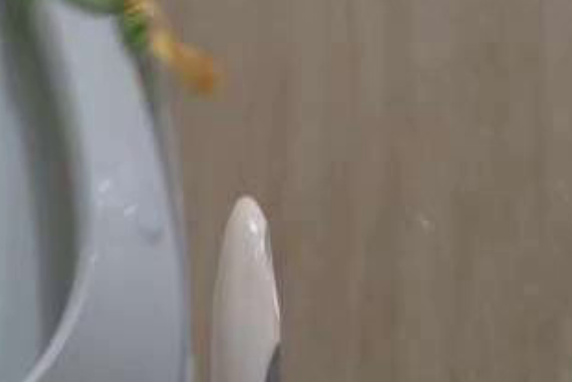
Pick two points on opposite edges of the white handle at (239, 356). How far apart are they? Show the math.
Physical span ≈ 2.2 cm
Edges: (211, 356), (277, 358)
Span in the image = √((277 − 211)² + (358 − 356)²) = 66 px
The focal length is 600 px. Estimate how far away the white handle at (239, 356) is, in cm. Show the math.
Depth = focal length × physical span / span in the image = 600 × 2.2 / 66 = 20.0 cm
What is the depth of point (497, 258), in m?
0.616
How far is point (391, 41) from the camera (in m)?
0.734
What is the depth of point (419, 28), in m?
0.714
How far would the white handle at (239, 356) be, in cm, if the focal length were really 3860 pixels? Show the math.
Depth = focal length × physical span / span in the image = 3860 × 2.2 / 66 = 128.7 cm
